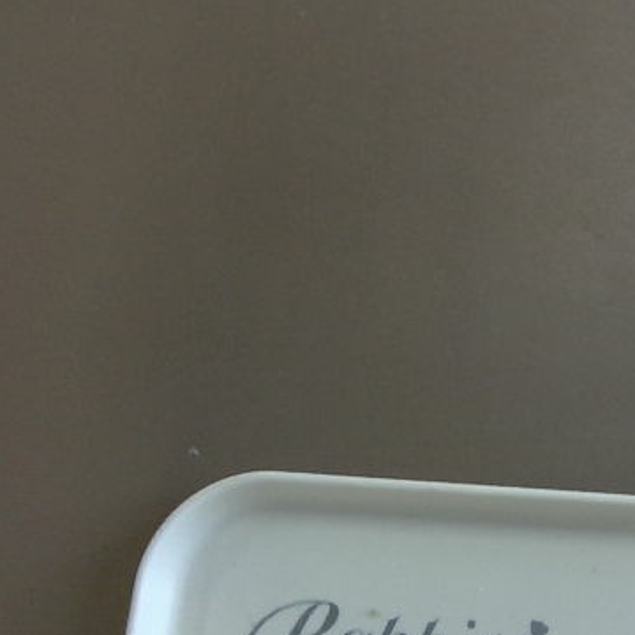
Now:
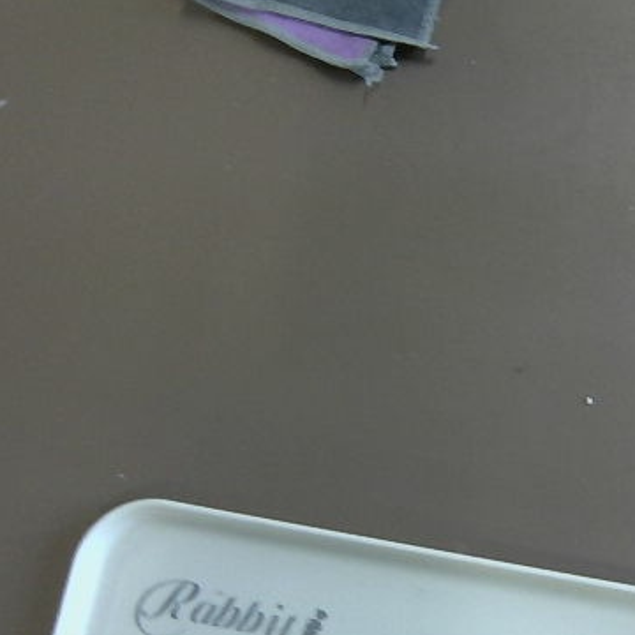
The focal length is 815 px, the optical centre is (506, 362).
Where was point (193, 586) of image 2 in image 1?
[328, 607]
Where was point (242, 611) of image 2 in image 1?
out of view
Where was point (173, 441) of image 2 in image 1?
[271, 392]
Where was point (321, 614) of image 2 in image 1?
[539, 628]
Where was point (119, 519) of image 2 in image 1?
[202, 512]
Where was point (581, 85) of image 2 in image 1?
out of view
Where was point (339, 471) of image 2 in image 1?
[528, 408]
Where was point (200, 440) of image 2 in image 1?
[311, 385]
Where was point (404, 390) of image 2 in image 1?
[604, 282]
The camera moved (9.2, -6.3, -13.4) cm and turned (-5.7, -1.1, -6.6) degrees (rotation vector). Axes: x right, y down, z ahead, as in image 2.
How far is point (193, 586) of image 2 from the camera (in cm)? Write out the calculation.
In image 1: (328, 607)
Lens distortion: small
With the camera's turn undone = (328, 607) rotated by (5.7, 1.1, 6.6) degrees = (327, 500)
Shift in x = 327 − 193 = 134 px
Pixels from centre = 327 − 506 = -179 px
Depth = (focal length × move right − pixels from centre × move ahead) ÷ shift = (815 × 9.2 − (-179) × (-13.4)) ÷ 134 = (7498 − 2398.6) ÷ 134 = 5099.4 ÷ 134 = 38.1 cm
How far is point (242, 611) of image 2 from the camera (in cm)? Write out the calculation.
In image 1: out of view, so can't triangulate
Depth ≈ 37.8 cm
